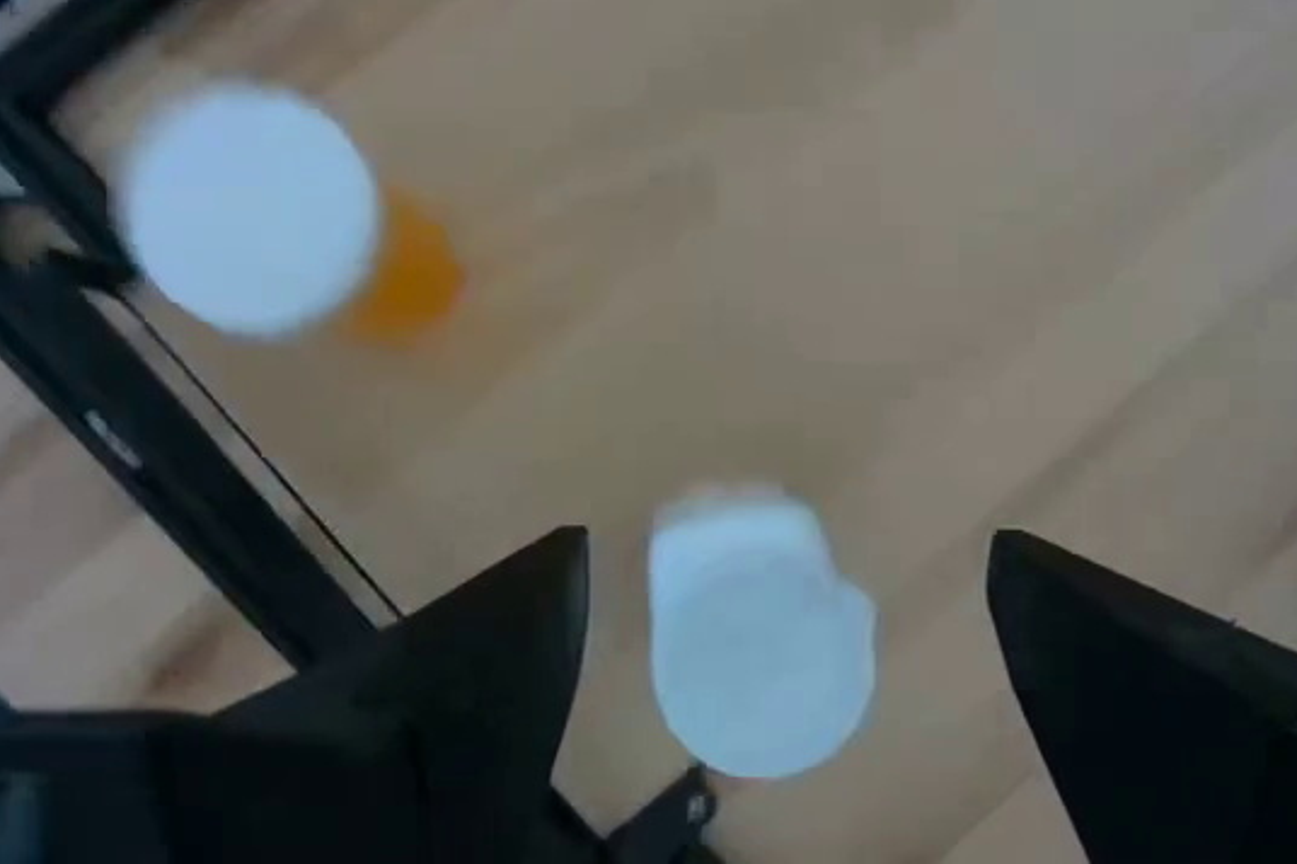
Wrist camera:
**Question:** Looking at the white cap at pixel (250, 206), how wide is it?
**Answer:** ~4.5 centimeters.

